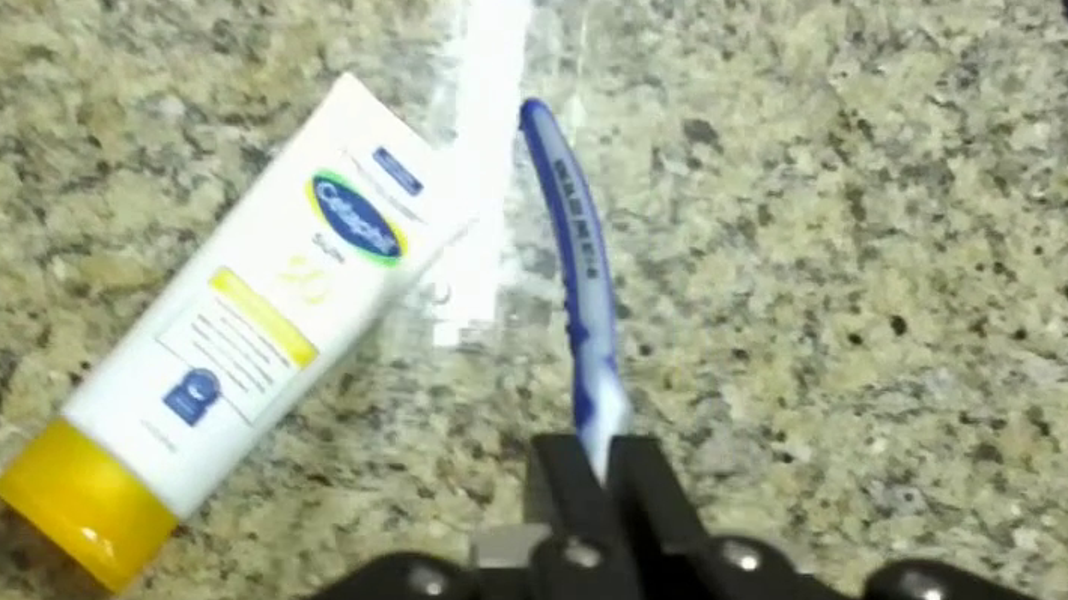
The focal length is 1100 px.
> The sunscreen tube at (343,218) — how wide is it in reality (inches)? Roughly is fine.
2
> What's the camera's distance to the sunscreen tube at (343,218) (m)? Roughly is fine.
0.33
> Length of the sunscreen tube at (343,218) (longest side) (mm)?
160
